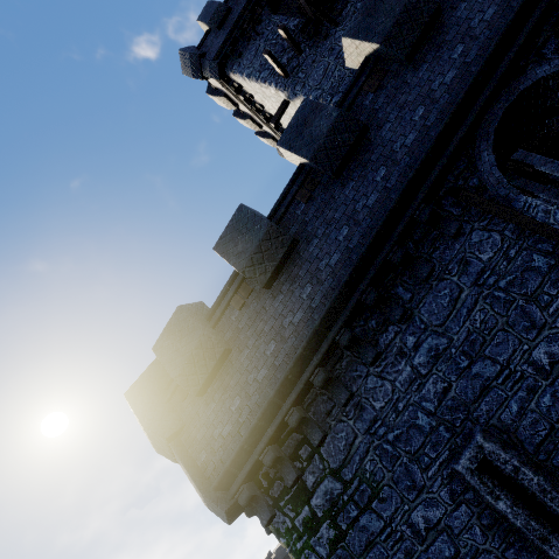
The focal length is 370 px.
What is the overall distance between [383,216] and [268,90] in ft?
44.6

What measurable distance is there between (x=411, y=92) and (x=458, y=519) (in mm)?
8160

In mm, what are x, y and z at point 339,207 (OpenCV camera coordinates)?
(1342, -1629, 8165)

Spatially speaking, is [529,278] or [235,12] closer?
[529,278]

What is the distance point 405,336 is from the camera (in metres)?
7.32

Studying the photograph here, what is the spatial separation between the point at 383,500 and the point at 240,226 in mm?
6299

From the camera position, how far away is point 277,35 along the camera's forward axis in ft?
58.8

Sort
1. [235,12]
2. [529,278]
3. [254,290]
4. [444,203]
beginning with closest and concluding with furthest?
[529,278]
[444,203]
[254,290]
[235,12]

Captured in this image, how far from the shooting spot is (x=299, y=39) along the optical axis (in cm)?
1701

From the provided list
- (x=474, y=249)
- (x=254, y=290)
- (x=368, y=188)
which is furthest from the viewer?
(x=254, y=290)

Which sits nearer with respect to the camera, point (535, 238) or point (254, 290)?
point (535, 238)

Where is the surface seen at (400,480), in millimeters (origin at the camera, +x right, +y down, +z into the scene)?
(2219, 3612, 6925)

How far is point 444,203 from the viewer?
734cm

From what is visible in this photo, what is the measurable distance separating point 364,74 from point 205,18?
16196 mm

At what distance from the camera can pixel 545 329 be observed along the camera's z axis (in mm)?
6035

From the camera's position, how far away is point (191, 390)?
908 cm

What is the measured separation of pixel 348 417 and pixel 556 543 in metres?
3.59

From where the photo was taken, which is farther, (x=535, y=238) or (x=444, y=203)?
(x=444, y=203)

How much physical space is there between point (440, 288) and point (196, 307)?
6.16 m

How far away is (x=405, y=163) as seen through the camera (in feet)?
24.5

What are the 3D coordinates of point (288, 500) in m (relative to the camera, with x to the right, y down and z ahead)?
(0.22, 4.51, 8.08)

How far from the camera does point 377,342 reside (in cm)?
761

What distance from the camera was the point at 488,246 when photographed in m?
6.74
